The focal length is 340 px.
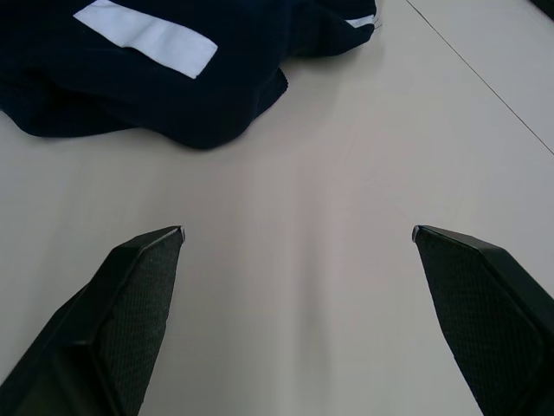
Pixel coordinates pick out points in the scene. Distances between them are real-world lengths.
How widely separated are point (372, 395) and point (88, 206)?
0.563 feet

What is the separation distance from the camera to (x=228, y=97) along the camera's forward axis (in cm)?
19.4

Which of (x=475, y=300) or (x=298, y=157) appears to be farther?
(x=298, y=157)

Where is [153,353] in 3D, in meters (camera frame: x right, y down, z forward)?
(-0.028, 0.034, 0.079)

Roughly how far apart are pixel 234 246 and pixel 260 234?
0.051 feet

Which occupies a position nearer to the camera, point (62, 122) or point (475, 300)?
point (475, 300)

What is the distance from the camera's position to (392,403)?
150mm

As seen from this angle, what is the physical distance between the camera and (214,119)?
0.648 ft

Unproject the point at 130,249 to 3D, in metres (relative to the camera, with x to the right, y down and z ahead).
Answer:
(-0.031, 0.009, 0.074)

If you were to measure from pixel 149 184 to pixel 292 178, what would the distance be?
0.083m

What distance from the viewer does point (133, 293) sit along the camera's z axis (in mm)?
68

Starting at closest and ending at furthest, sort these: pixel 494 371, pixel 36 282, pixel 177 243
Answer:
pixel 494 371 → pixel 177 243 → pixel 36 282

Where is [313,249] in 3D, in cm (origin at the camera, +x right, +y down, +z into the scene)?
(2.2, 2.3, 18.7)

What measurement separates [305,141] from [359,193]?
0.048 metres

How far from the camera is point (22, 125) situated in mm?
191

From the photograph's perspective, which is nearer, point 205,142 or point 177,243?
point 177,243

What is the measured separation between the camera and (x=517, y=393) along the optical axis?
6.1cm

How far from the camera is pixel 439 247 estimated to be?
0.089 m

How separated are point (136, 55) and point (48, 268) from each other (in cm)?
12.3

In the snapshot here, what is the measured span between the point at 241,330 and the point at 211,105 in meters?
0.123

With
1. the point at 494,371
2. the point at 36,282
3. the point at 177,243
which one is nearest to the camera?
the point at 494,371

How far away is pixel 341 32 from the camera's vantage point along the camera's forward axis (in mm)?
235

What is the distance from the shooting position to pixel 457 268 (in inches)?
3.14
